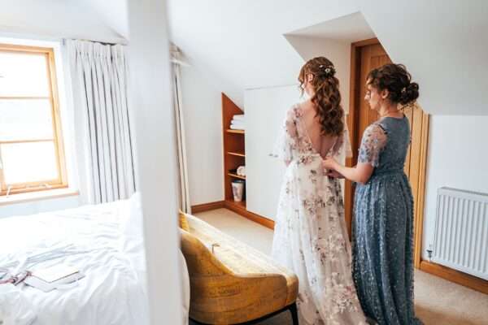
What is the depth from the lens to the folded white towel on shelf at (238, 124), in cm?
382.2
